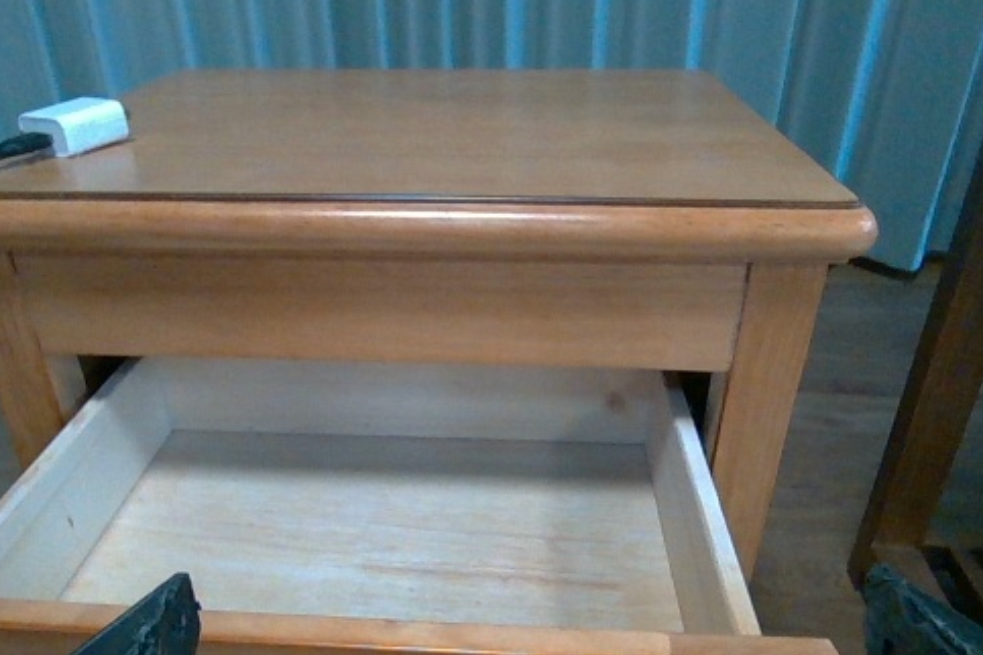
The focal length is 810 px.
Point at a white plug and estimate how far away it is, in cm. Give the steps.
Pixel: (80, 127)
Endpoints: (67, 103), (81, 152)
Apparent span = sqrt((81 - 67)^2 + (152 - 103)^2) = 51 px
Actual span: about 3.0 cm
Depth = focal length * actual span / apparent span = 810 * 3.0 / 51 = 47.6 cm
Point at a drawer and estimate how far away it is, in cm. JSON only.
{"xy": [465, 574], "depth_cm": 44.5}
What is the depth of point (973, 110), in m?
1.460
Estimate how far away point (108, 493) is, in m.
0.480
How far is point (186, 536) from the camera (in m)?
0.476
